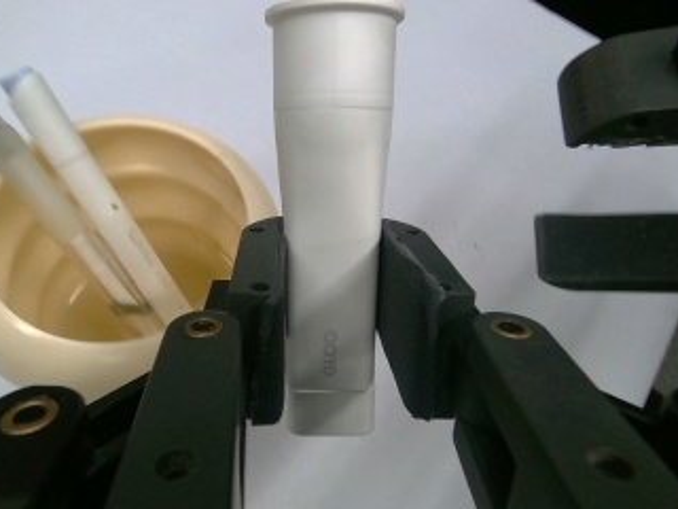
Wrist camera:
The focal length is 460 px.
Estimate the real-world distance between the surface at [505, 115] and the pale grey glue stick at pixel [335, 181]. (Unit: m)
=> Around 0.304 metres.
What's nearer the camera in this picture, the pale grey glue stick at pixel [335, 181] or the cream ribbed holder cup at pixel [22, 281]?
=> The pale grey glue stick.
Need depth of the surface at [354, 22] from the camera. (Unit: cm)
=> Around 8.7 centimetres.
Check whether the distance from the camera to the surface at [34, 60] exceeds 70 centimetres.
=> No.
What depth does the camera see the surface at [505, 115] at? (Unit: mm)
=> Around 356 millimetres.
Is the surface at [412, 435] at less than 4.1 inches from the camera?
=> No.
